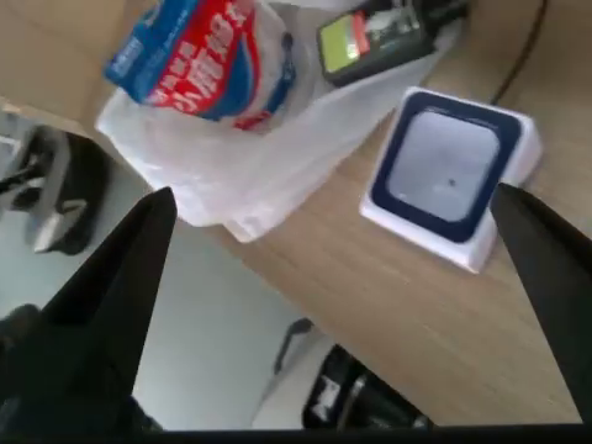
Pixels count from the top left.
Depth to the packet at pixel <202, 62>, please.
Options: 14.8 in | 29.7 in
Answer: 14.8 in
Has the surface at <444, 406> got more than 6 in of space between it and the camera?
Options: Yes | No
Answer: Yes
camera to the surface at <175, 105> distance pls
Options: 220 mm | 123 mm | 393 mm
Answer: 393 mm
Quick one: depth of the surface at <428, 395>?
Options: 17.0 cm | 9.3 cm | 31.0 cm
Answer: 31.0 cm
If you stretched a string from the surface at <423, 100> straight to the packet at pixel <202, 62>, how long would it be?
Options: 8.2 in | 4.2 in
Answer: 8.2 in
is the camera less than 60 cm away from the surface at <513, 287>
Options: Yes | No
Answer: Yes
